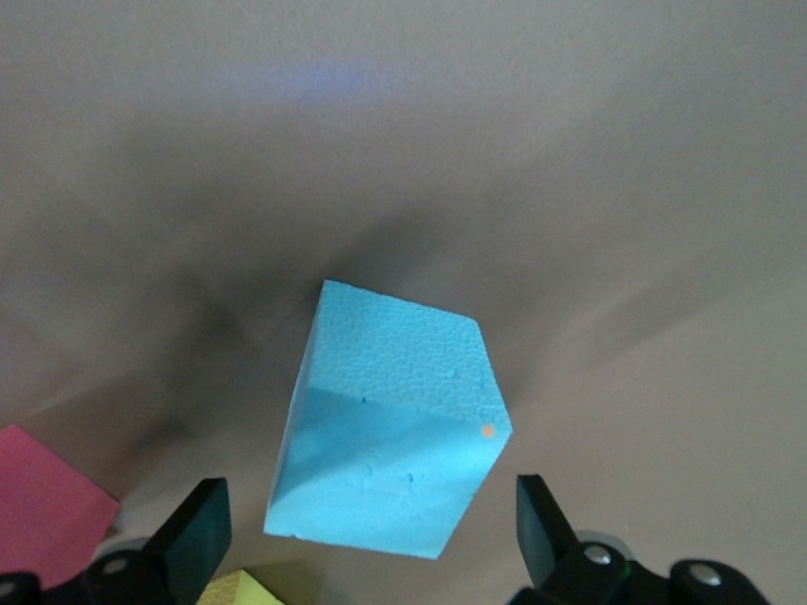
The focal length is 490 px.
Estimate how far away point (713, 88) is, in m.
0.147
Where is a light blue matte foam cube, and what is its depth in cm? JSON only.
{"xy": [399, 429], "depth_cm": 12.9}
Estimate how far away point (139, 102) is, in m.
0.140
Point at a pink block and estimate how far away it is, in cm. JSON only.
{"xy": [57, 516], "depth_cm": 19.5}
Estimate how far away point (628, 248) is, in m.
0.172
